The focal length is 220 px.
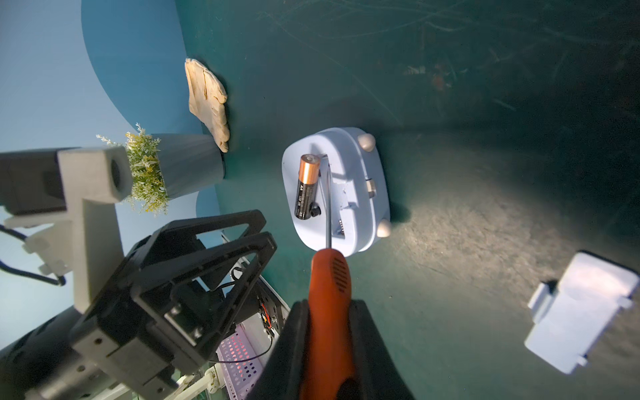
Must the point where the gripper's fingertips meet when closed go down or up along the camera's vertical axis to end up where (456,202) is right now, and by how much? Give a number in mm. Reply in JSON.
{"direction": "up", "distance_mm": 43}

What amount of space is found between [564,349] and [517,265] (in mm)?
39

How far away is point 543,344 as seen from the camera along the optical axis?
11.1 cm

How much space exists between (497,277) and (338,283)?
0.097 meters

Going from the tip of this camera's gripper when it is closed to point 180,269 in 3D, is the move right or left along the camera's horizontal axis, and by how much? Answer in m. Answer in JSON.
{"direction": "left", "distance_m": 0.091}

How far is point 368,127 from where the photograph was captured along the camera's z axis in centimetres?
16.7

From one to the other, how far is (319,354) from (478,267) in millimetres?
110

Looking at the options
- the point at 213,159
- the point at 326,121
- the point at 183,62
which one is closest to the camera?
the point at 326,121

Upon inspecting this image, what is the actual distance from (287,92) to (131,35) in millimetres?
542

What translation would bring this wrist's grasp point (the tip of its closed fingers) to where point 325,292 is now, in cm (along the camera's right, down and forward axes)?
(-0.3, -1.6, -1.3)

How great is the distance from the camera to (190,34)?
49.9 cm

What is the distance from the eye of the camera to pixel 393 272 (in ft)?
0.584

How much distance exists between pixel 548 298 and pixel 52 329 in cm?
27.3

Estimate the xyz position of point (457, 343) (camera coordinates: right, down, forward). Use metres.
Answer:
(0.090, 0.095, 0.148)

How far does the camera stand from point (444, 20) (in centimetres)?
11.6

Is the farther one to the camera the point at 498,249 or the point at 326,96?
the point at 326,96

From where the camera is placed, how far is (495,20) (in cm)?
10.0

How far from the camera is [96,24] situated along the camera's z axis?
1.592 ft

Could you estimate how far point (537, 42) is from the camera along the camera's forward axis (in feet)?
0.302

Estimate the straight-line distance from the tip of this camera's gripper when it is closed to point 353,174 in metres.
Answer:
0.085

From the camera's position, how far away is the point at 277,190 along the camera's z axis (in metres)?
0.310

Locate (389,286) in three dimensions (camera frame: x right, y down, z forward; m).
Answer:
(0.057, 0.076, 0.184)

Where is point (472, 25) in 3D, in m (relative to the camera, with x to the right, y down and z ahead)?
(0.073, -0.072, 0.107)

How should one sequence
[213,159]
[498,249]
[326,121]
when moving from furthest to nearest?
[213,159] > [326,121] > [498,249]

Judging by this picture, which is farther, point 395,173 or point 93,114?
point 93,114

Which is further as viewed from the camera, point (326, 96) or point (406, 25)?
point (326, 96)

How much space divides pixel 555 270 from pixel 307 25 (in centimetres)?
22.6
